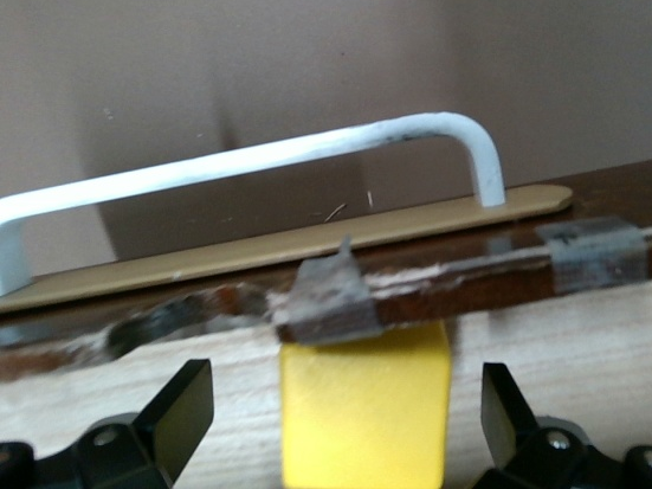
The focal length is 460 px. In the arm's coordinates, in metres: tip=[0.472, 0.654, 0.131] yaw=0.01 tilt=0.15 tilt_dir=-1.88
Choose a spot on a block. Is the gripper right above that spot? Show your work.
Block: pixel (363, 405)
Going straight down, the gripper lands at: (351, 373)
Gap right in the image: about 0.005 m
Gap up in the image: about -0.003 m
Image right, in the arm's axes = (cos(yaw), sin(yaw)) = (cos(0.01), sin(0.01)) = (1.000, 0.010)
Image up, in the arm's axes = (-sin(yaw), cos(yaw)) = (-0.010, 1.000)
Move = gap right * image right + gap up * image up = 0.005 * (1.000, 0.010) + (-0.003) * (-0.010, 1.000) = (0.005, -0.003) m
Goal = tip + move = (0.472, 0.654) + (0.005, -0.003) = (0.477, 0.651) m
Distance to move = sqrt(0.005^2 + (-0.003)^2) = 0.006 m
Lined up (within 0.02 m)? 0.006 < 0.02, so yes
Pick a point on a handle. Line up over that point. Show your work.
Handle: pixel (272, 152)
Going straight down, the gripper lands at: (351, 373)
Gap right in the image: about -0.022 m
Gap up in the image: about 0.079 m
Image right, in the arm's axes = (cos(yaw), sin(yaw)) = (cos(0.01), sin(0.01)) = (1.000, 0.010)
Image up, in the arm's axes = (-sin(yaw), cos(yaw)) = (-0.010, 1.000)
Move = gap right * image right + gap up * image up = -0.022 * (1.000, 0.010) + 0.079 * (-0.010, 1.000) = (-0.023, 0.079) m
Goal = tip + move = (0.472, 0.654) + (-0.023, 0.079) = (0.449, 0.733) m
Distance to move = sqrt((-0.023)^2 + 0.079^2) = 0.082 m
Lined up before moving (within 0.02 m)? 0.082 >= 0.02, so no
